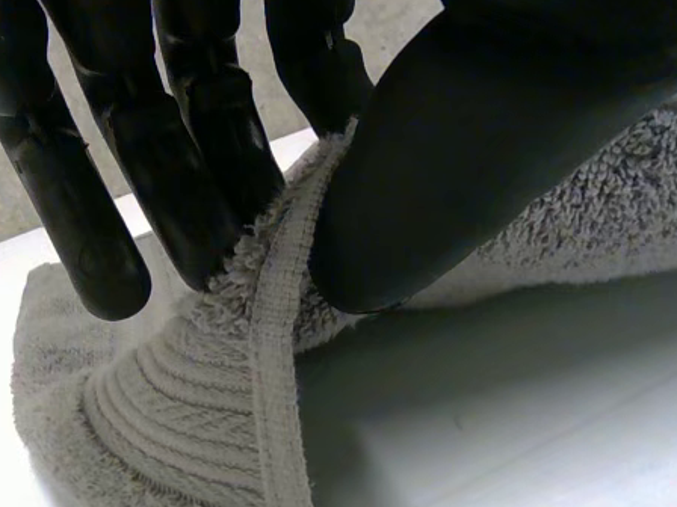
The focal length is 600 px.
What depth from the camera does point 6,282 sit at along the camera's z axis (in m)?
0.467

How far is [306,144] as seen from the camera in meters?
0.636

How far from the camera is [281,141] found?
664 mm

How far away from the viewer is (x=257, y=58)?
0.645 m
